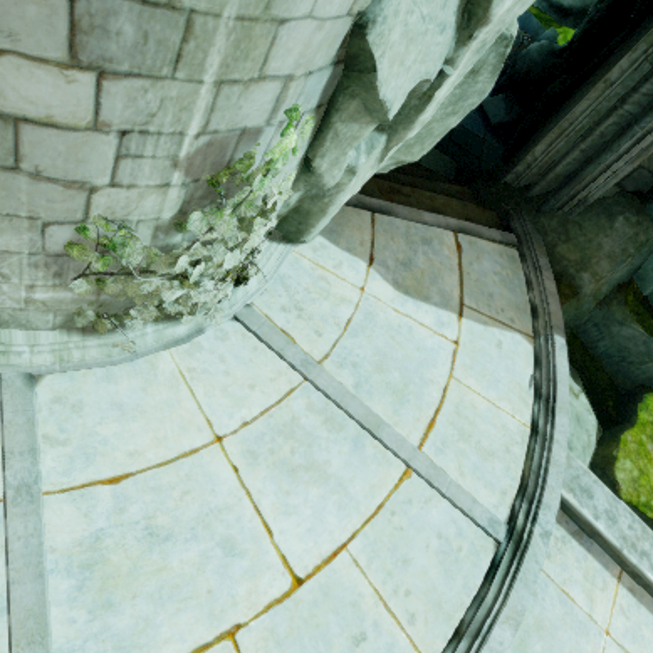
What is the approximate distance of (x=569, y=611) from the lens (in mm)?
5763

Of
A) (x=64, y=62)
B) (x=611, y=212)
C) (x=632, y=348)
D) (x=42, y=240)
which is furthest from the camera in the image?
(x=632, y=348)

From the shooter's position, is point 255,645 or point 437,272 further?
point 437,272

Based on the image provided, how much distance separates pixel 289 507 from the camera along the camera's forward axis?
492 cm

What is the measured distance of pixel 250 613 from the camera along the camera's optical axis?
172 inches

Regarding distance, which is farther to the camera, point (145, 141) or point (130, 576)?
point (130, 576)

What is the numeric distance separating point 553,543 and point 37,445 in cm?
541

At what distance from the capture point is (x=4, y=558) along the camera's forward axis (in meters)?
3.88

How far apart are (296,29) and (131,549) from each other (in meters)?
3.84

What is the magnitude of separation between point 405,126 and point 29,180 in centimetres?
319

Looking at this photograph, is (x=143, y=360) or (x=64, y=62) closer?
(x=64, y=62)

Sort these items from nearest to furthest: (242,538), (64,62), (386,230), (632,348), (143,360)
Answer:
(64,62) → (242,538) → (143,360) → (386,230) → (632,348)

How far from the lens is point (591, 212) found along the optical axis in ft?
27.1

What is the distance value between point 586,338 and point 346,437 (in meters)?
5.63

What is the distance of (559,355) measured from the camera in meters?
7.38

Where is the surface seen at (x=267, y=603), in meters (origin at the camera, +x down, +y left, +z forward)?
(2.27, 0.47, 4.46)

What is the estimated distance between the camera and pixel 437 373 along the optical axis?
6486mm

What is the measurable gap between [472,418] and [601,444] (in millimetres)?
3147

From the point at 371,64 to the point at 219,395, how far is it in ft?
10.4

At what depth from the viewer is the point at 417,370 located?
6373 mm

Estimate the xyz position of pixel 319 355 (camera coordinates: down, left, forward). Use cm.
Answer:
(31, 6, 587)

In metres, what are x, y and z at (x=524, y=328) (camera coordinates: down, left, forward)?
(0.02, -2.86, 7.64)

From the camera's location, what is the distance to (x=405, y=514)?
212 inches
